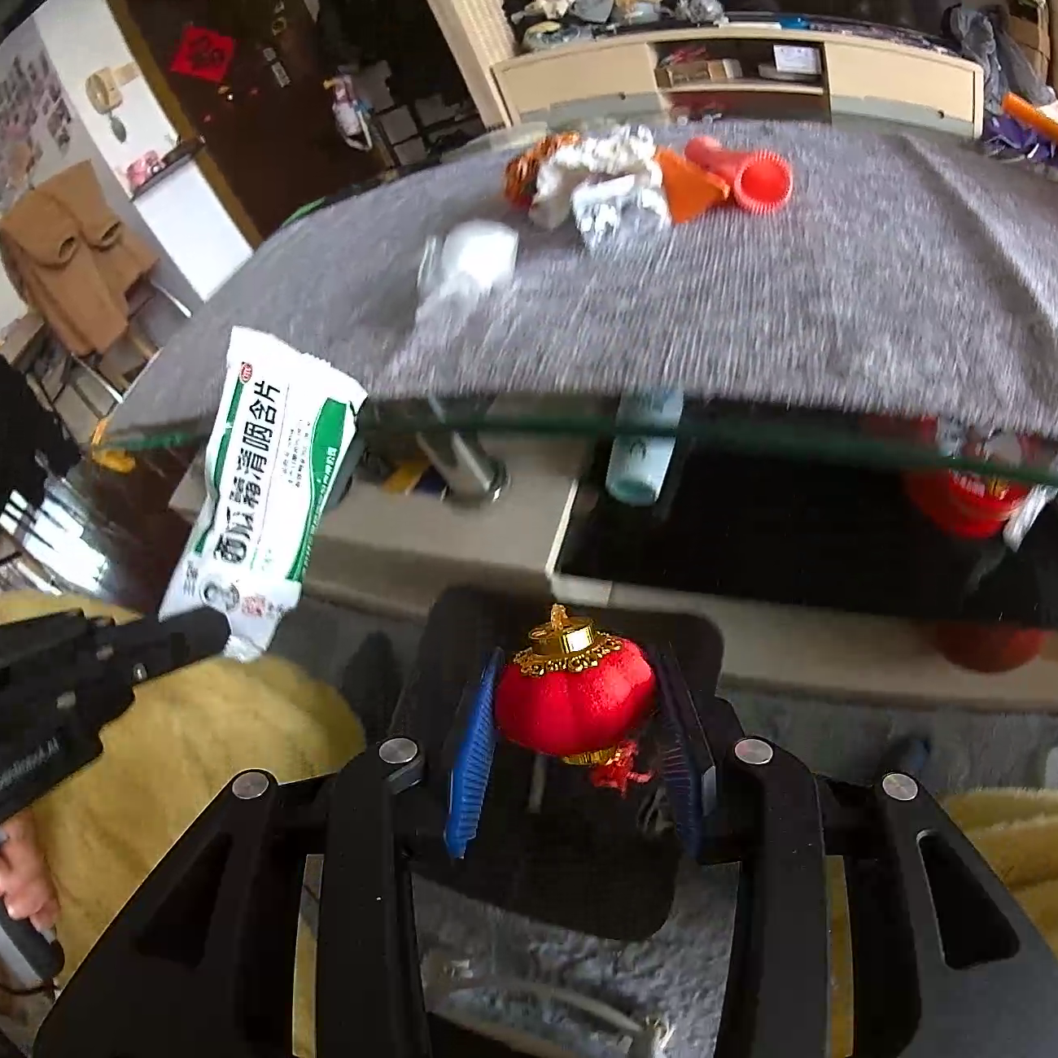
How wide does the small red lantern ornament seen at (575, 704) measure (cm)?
3.2 centimeters
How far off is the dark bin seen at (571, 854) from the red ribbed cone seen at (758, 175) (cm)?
38.0 centimeters
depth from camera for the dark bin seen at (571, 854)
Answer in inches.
9.1 inches
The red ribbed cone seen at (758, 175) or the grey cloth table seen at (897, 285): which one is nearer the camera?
The grey cloth table
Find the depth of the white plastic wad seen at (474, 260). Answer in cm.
20.5 centimeters
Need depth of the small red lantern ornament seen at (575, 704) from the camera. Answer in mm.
96 millimeters
